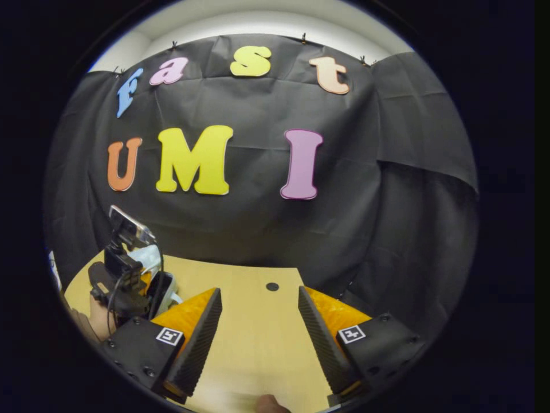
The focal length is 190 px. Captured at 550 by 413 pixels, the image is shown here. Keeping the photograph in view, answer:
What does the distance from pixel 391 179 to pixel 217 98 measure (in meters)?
0.923

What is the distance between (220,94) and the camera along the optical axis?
68.9 centimetres

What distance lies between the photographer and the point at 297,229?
2.701 feet

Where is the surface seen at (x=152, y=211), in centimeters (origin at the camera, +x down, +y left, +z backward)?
(1.5, 57.3, -75.6)

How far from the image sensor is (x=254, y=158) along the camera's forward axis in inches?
28.92

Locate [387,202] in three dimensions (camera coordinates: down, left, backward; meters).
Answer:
(-0.036, -0.577, -0.843)

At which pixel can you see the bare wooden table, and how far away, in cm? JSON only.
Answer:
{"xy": [259, 344], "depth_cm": 41.2}

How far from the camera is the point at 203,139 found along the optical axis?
0.709 meters

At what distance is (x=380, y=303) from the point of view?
774 millimetres

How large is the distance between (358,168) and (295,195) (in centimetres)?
35.1

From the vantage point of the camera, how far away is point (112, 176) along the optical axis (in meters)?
0.710

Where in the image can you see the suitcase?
(148,255)

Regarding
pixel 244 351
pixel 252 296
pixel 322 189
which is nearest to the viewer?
pixel 244 351

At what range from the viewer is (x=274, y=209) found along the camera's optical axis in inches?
30.75

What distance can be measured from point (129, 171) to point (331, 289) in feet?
4.233

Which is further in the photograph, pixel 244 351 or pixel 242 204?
pixel 242 204

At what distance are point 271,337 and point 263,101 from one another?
1009mm

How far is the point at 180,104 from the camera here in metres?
0.685

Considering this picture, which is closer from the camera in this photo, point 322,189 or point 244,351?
point 244,351
